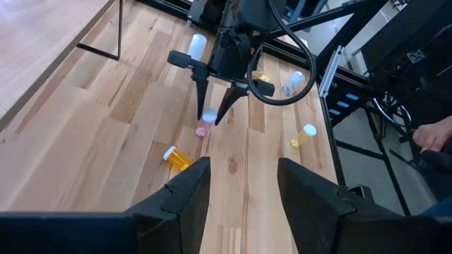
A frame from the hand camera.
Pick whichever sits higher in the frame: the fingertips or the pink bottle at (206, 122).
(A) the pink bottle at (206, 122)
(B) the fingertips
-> (A)
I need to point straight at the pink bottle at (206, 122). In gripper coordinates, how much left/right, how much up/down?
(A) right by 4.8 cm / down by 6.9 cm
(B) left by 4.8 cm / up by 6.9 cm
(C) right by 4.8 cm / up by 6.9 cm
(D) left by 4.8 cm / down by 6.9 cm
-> (D)
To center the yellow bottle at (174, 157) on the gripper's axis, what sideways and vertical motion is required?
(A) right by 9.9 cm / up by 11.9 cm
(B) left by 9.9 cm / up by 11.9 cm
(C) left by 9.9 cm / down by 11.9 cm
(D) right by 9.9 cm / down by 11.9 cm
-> (C)
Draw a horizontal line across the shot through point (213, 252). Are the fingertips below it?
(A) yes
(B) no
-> (B)
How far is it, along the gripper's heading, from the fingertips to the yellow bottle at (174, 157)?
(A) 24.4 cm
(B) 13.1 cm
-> (A)
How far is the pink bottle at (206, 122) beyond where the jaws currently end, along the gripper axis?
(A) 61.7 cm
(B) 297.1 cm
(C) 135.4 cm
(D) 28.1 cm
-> (D)
